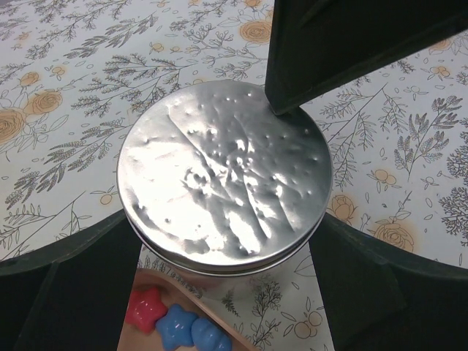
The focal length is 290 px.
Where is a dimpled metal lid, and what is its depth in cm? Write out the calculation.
Position in the image: (224, 179)
Edges: (118, 176), (331, 176)
Apparent size = 331 - 118 = 213 px
True size ≈ 8.0 cm
Distance from the camera = focal length * true size / apparent size = 290 * 8.0 / 213 = 10.9 cm
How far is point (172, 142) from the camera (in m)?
0.114
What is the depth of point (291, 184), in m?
0.104
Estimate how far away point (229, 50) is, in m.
0.290
